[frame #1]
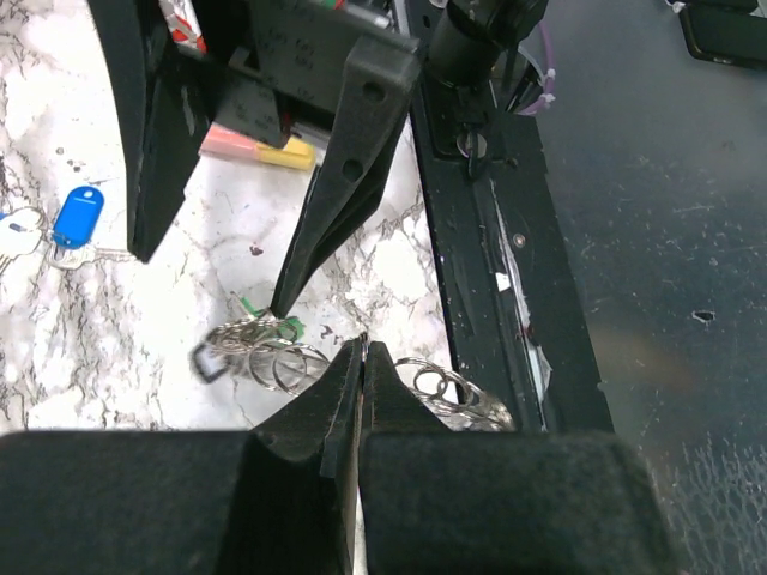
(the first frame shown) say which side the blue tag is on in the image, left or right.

left

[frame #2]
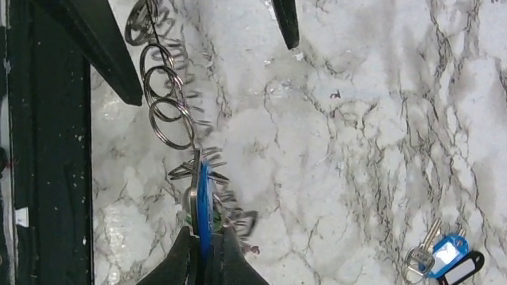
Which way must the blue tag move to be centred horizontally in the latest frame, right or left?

left

